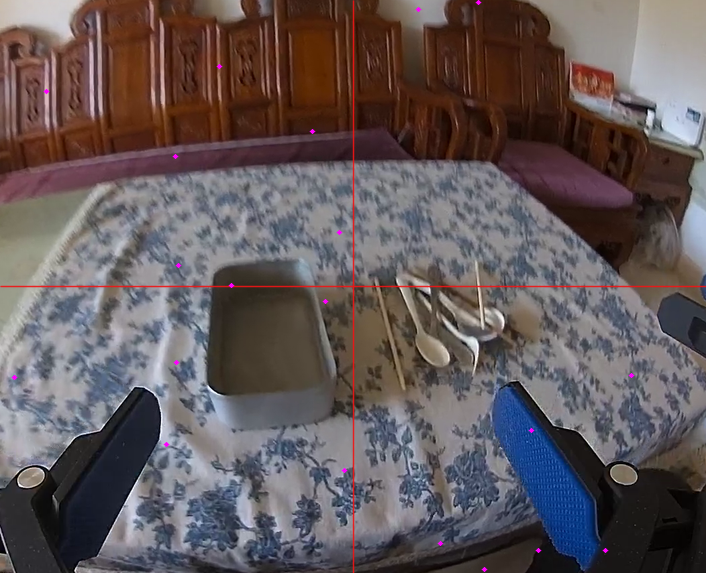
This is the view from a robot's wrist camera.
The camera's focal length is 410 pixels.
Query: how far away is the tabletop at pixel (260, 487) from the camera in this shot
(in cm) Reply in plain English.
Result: Approximately 32.7 centimeters.
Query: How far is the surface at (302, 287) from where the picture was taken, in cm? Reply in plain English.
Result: I'd estimate 53.5 centimeters.
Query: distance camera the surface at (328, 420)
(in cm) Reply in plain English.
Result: It's roughly 39.3 centimeters from the lens.
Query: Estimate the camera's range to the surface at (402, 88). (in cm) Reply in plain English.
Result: The camera is 142.2 centimeters from the surface at (402, 88).
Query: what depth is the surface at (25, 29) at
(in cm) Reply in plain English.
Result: Somewhere near 104.5 centimeters.
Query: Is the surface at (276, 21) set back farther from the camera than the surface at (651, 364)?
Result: yes
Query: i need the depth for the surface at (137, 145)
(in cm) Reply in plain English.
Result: It's about 137.4 centimeters away.
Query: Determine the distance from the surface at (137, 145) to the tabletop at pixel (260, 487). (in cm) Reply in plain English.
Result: That's roughly 147.8 centimeters.
